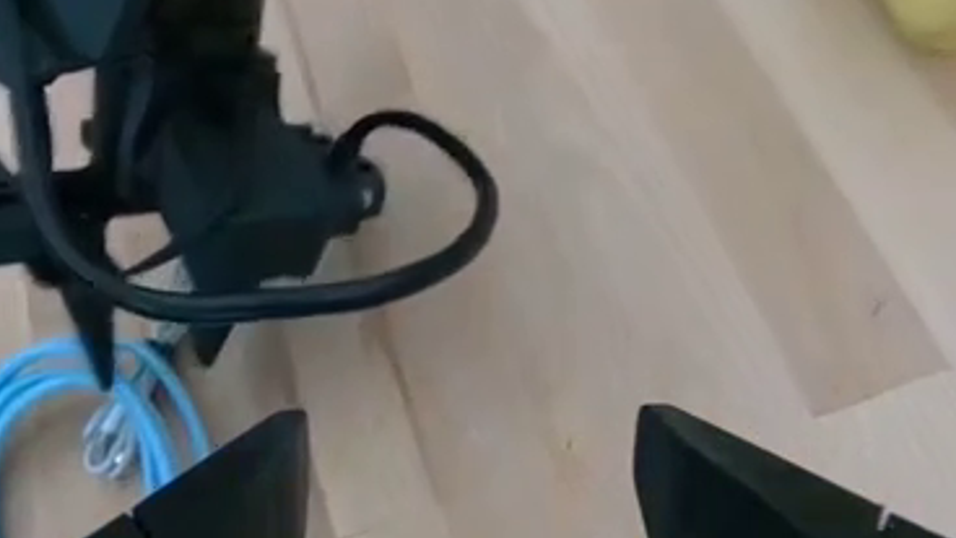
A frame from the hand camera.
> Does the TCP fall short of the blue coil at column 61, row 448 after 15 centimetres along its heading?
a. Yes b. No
a.
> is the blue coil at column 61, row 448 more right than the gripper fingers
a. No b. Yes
a.
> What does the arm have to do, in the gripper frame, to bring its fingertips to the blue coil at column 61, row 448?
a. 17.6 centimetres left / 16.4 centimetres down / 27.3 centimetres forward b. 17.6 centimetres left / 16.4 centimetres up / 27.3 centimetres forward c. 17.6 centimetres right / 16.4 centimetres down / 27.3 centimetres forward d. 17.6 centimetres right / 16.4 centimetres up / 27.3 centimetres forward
a.
